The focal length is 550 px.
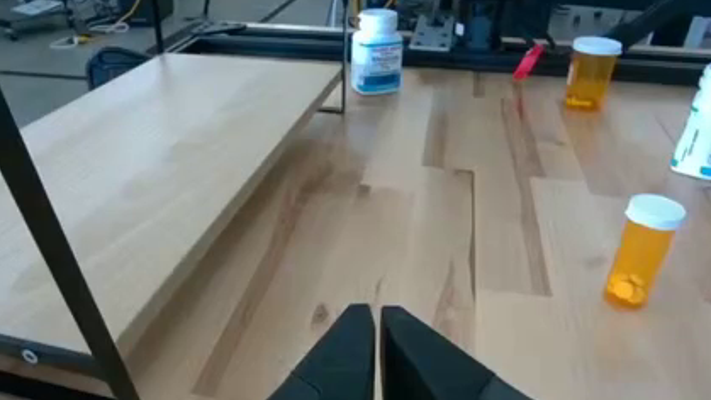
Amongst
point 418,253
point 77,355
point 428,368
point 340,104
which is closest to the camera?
point 428,368

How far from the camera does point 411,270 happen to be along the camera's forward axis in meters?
0.39

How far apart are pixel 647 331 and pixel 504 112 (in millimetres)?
363

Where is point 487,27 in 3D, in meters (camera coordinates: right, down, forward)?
(0.167, -0.218, 0.720)

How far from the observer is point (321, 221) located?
441mm

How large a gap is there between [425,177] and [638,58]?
0.47 meters

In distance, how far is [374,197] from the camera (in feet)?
1.55

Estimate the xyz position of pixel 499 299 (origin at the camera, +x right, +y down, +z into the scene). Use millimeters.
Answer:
(96, 67, 372)

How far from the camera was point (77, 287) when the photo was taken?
8.29 inches

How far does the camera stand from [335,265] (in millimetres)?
396

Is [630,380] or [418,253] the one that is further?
[418,253]

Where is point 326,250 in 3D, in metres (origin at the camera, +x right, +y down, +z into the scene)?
(-0.022, 0.038, 0.410)

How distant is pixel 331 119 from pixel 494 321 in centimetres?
34.4

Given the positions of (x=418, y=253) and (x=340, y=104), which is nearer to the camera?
(x=418, y=253)

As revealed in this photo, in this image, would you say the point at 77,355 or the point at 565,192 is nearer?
the point at 77,355

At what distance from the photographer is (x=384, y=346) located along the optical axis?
91 mm

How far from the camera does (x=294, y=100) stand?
512mm

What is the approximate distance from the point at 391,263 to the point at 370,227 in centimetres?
4.5

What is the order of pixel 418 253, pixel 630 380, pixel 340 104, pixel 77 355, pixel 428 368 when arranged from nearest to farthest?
pixel 428 368 → pixel 77 355 → pixel 630 380 → pixel 418 253 → pixel 340 104

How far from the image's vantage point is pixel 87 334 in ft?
0.74

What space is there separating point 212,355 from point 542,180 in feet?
1.11

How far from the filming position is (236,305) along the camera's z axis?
359 millimetres

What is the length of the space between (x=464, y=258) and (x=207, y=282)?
185mm
